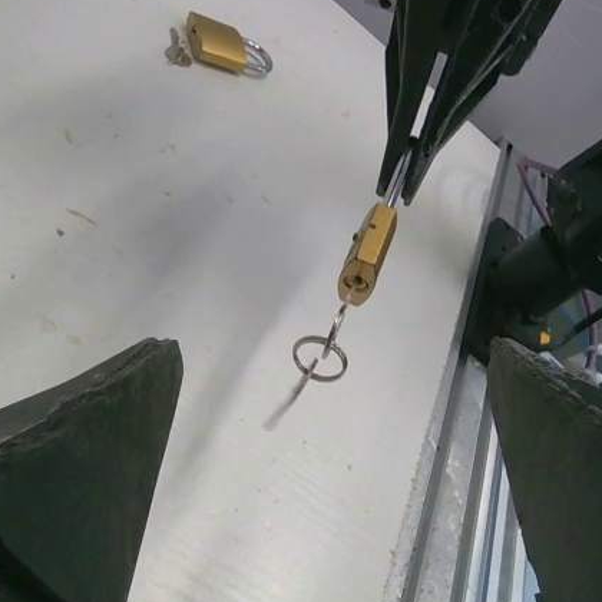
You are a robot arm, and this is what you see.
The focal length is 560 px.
- I need the length of the small brass padlock near (217, 43). Give it in cm. A rough figure will do. Leave out the unit.
= 7
